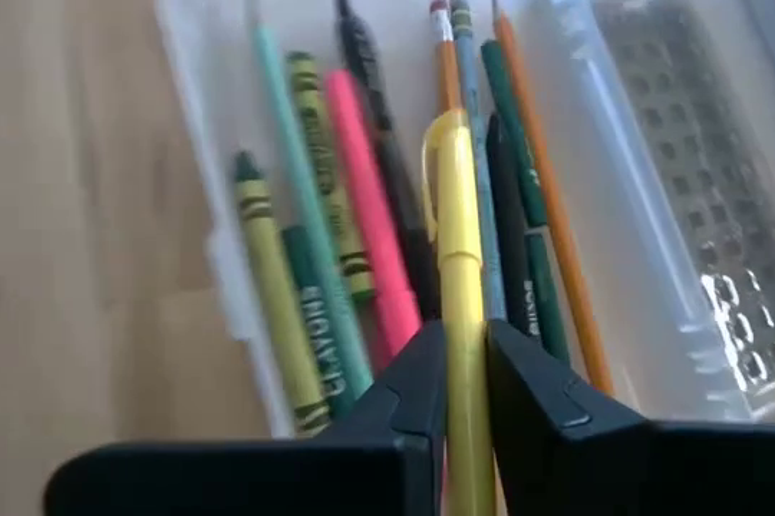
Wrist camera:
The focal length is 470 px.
The yellow pen at pixel <461, 273>: offset from the fingertips, in the hand frame? Answer: Shift 0.1 centimeters to the left, 1.6 centimeters up and 0.0 centimeters back.
